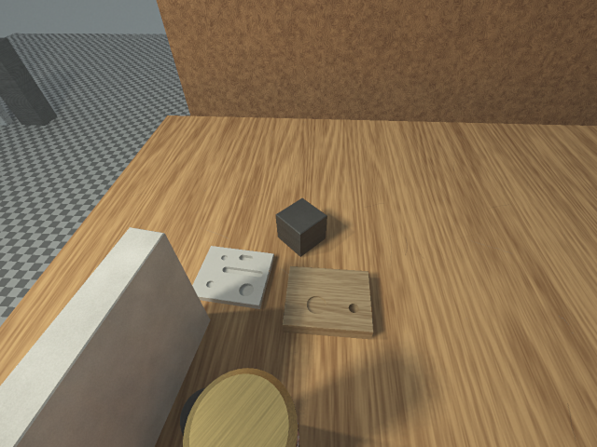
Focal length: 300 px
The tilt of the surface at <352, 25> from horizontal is 90°.
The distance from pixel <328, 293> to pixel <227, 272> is 12.3 centimeters.
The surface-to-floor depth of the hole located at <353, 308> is 0.8 centimeters.
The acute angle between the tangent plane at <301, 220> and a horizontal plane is 0°.
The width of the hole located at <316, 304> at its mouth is 2.0 centimeters.
